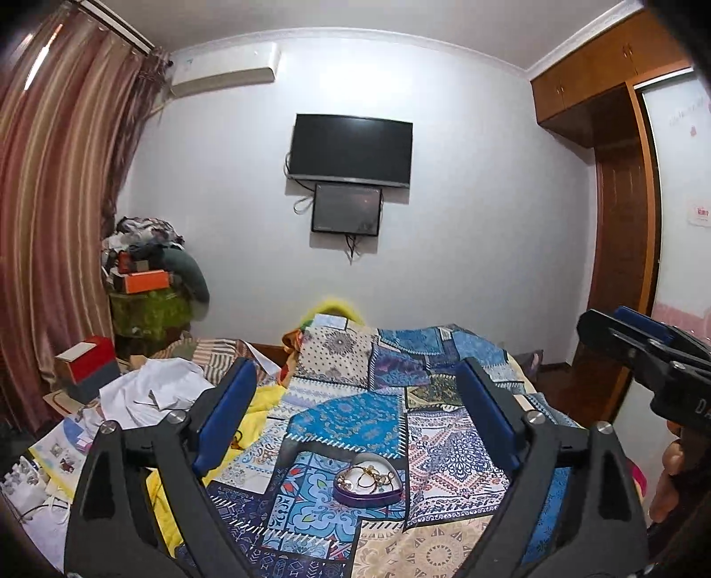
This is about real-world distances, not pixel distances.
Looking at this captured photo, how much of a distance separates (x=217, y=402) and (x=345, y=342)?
78.0 cm

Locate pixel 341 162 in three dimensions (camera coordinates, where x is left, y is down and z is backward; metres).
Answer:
(0.088, -0.731, -1.501)

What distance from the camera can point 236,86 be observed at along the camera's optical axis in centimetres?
142.8

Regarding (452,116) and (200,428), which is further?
(452,116)

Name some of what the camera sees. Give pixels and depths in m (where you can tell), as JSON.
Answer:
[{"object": "TV", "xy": [351, 151], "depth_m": 1.493}, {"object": "patchwork bedspread", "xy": [445, 445], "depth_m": 0.420}, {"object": "wooden wardrobe", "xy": [622, 222]}, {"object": "red box", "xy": [89, 360]}, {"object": "cluttered stand", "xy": [147, 303], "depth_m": 1.184}, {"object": "purple heart-shaped tin", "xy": [369, 491], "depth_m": 0.309}]

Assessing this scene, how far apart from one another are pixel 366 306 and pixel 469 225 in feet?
2.827

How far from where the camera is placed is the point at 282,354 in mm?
1083

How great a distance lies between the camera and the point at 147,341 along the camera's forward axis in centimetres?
122.4

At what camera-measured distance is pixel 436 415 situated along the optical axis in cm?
52.6

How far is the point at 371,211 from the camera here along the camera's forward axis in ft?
5.084

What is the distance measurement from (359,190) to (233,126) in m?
1.001

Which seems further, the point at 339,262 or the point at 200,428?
the point at 339,262

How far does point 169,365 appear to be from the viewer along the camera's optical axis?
796 millimetres

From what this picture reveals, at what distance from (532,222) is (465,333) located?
48.21 inches

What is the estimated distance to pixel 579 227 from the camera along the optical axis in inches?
65.78

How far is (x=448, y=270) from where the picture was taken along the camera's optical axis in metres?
1.704

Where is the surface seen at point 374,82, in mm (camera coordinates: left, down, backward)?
(-124, -1375, -1465)

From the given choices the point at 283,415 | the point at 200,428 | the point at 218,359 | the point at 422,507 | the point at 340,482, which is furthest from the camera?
the point at 218,359
